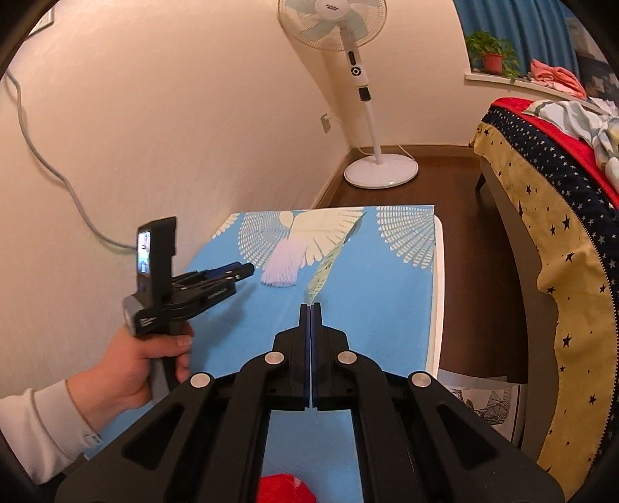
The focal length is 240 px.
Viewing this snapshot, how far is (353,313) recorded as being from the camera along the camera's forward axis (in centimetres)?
27.9

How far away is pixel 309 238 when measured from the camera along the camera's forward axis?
16.02 inches

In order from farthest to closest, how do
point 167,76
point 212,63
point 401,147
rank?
point 401,147 → point 212,63 → point 167,76

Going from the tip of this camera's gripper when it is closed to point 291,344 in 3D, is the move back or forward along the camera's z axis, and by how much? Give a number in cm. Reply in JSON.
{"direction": "back", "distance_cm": 3.4}

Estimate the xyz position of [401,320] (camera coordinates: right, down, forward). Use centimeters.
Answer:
(10.4, 7.5, 24.6)

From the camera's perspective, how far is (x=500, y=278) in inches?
22.54

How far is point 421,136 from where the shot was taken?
1114 mm

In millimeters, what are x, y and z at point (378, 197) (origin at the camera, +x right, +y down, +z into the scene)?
(312, -258, 1029)

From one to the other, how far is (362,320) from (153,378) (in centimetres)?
25.4

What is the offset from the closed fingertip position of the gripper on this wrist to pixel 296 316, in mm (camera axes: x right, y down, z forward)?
(-19, 45, 176)

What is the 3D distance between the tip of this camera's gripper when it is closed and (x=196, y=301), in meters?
0.139

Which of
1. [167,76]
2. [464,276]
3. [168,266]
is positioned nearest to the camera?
[168,266]

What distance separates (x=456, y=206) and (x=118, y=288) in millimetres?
1125

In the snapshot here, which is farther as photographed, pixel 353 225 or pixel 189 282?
pixel 353 225

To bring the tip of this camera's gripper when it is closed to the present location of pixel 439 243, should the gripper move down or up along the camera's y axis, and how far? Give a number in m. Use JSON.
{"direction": "up", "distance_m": 0.052}

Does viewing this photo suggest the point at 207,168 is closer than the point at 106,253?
No

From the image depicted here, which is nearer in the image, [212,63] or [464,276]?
[212,63]

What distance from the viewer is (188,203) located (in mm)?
453

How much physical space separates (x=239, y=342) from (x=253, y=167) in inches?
19.46

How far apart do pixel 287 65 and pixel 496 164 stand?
32.57 inches

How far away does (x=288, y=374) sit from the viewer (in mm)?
78

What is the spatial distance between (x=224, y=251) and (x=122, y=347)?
1.010ft

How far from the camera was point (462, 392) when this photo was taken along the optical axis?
36.7cm

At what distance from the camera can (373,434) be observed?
4.7 cm

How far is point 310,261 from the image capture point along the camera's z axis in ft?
1.215

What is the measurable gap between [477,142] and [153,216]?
1035 mm

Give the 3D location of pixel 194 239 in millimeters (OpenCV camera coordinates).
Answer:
(-249, -32, 475)
